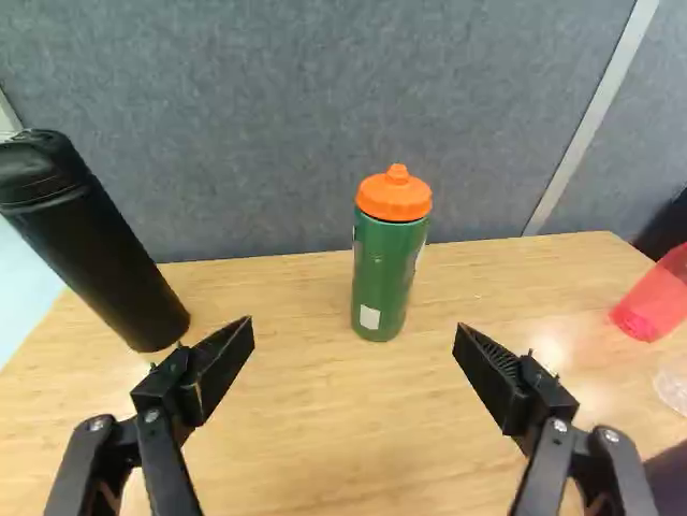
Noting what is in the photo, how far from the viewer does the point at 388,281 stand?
0.270m

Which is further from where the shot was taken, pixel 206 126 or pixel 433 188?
pixel 433 188

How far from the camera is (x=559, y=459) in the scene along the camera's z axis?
9.0 centimetres

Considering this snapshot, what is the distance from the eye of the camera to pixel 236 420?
0.879 ft

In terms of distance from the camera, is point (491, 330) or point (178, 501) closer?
point (178, 501)

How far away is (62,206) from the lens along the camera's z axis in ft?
0.644

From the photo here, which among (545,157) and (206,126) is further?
(545,157)

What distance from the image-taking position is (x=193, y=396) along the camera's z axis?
113 mm

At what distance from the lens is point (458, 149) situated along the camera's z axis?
1.391 feet

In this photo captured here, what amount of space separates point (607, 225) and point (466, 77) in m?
0.528

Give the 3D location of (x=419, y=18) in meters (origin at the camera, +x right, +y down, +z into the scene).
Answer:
(0.081, -0.305, 0.306)

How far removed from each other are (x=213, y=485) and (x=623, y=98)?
76.5 cm

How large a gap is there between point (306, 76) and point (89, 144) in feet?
1.009

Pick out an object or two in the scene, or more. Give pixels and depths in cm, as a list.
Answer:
- grey partition (267,129): 36.3 cm
- wooden table (290,404): 28.1 cm
- green bottle (380,281): 27.0 cm

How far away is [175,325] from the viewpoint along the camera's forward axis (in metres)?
0.327

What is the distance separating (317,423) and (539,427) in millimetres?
223

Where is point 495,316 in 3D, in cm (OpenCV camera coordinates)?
(21.3, 7.1, 38.2)

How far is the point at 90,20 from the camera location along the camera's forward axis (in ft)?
0.852
